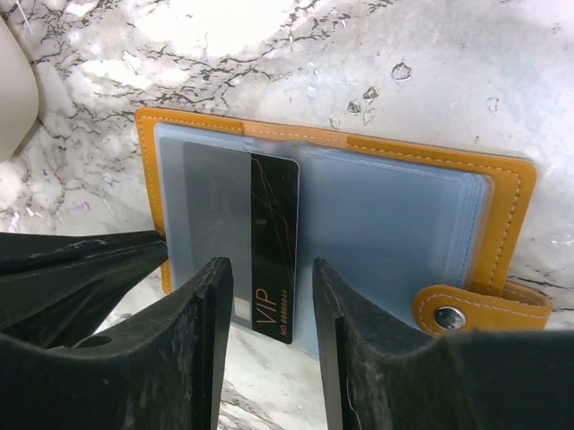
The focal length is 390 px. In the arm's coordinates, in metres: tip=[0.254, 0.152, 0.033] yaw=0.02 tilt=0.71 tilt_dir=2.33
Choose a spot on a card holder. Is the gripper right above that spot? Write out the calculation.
Card holder: pixel (500, 305)
Spot straight below the gripper: (290, 251)
Error right in the picture ≈ 0.078 m
Error up in the picture ≈ -0.002 m
Picture right, in the arm's axes = (cos(yaw), sin(yaw)) = (cos(0.02), sin(0.02)) = (1.000, 0.020)
Picture up, in the arm's axes = (-sin(yaw), cos(yaw)) = (-0.020, 1.000)
Move = error right × picture right + error up × picture up = 0.078 × (1.000, 0.020) + (-0.002) × (-0.020, 1.000) = (0.078, 0.000) m
Target = tip + move = (0.254, 0.152) + (0.078, 0.000) = (0.332, 0.152) m
Distance to move = √(0.078² + 0.000²) = 0.078 m
Lined up (within 0.02 m)? 0.078 ≥ 0.02, so no
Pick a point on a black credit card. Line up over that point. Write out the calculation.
Black credit card: pixel (244, 212)
Spot straight below the gripper: (290, 251)
Error right in the picture ≈ -0.022 m
Error up in the picture ≈ 0.012 m
Picture right, in the arm's axes = (cos(yaw), sin(yaw)) = (cos(0.02), sin(0.02)) = (1.000, 0.020)
Picture up, in the arm's axes = (-sin(yaw), cos(yaw)) = (-0.020, 1.000)
Move = error right × picture right + error up × picture up = -0.022 × (1.000, 0.020) + 0.012 × (-0.020, 1.000) = (-0.022, 0.012) m
Target = tip + move = (0.254, 0.152) + (-0.022, 0.012) = (0.232, 0.164) m
Distance to move = √((-0.022)² + 0.012²) = 0.025 m
Lined up before moving (within 0.02 m)? 0.025 ≥ 0.02, so no
